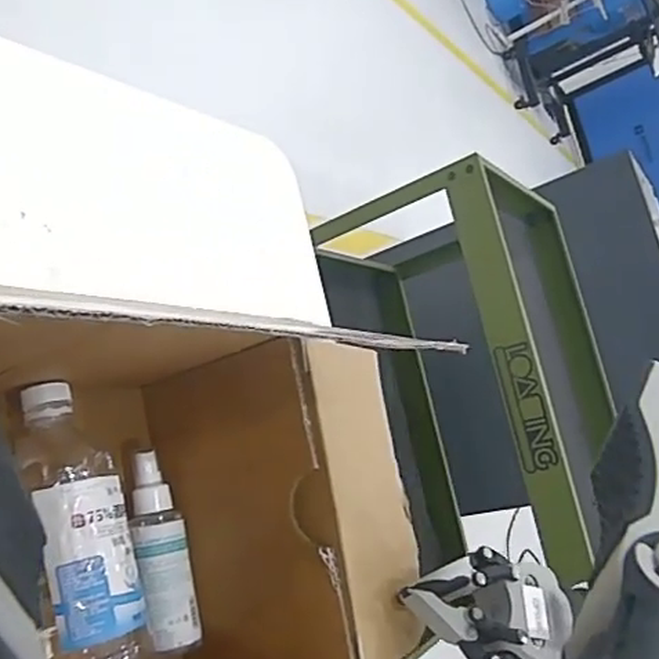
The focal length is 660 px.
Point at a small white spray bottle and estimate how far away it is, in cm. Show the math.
Pixel: (165, 550)
Edge pixels: (145, 449), (177, 651)
Size in pixels = √((177 − 145)² + (651 − 449)²) = 205 px
Actual size ≈ 13.7 cm
Distance from the camera = focal length × actual size / size in pixels = 660 × 13.7 / 205 = 44.1 cm
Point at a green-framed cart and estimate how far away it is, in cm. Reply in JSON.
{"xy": [498, 318], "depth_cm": 82.5}
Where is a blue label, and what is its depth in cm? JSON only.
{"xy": [83, 539], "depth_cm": 37.6}
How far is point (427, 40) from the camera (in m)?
3.434
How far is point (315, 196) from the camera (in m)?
2.111
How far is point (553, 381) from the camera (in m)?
0.991
